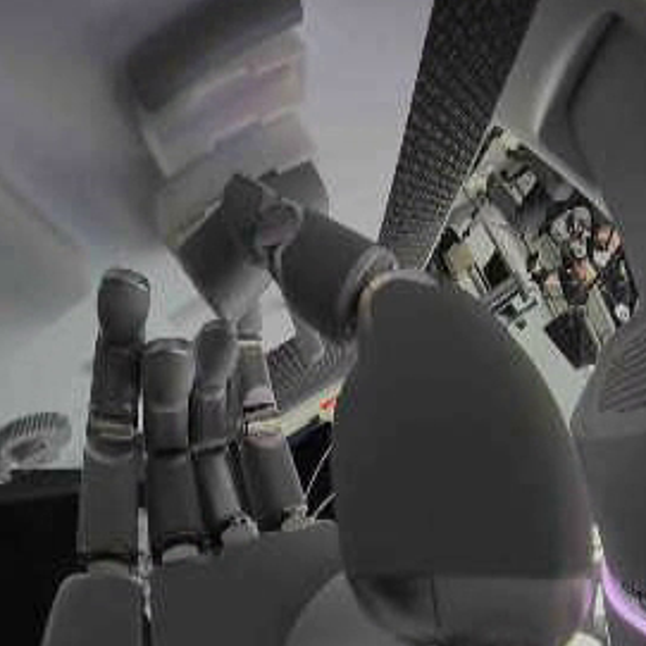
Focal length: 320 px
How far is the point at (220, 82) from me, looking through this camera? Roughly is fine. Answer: about 9 cm
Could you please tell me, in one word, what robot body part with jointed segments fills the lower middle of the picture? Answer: Hand
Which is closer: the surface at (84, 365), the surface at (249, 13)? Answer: the surface at (249, 13)
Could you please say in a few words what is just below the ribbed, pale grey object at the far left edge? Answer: A black area
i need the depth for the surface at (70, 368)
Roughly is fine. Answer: about 16 cm
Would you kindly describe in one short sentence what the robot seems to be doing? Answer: The robot seems to be holding its hand open, but the exact task isn't clear.
